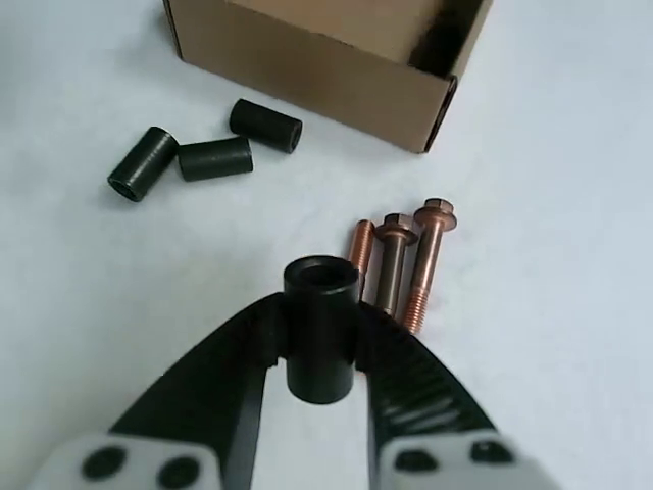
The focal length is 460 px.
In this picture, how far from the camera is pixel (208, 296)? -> 20.8 cm.
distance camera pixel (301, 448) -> 18.3 cm.
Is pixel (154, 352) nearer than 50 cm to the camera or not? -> Yes.
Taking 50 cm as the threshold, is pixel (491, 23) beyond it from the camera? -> No.
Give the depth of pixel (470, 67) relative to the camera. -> 28.7 cm.
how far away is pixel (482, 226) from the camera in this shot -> 23.7 cm.
